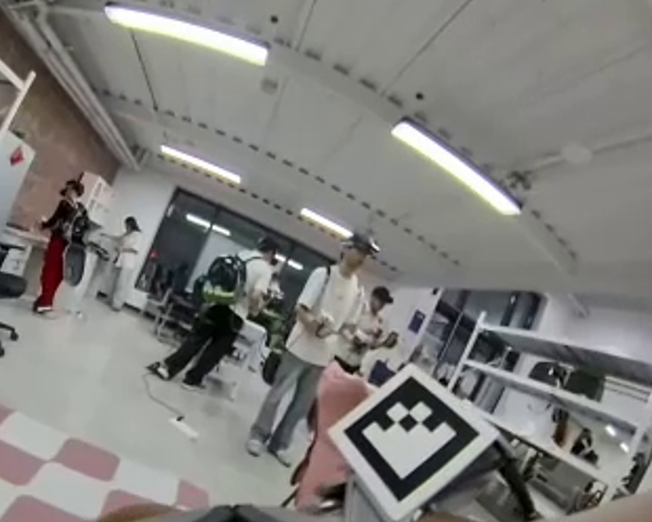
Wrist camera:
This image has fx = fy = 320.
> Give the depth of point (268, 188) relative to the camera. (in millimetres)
4907 mm.
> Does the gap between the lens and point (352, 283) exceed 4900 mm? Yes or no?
No.
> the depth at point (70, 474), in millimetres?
227 mm.
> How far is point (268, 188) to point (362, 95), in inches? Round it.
106 in.
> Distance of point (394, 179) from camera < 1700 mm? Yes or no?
No.
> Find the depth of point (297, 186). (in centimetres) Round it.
442 cm.
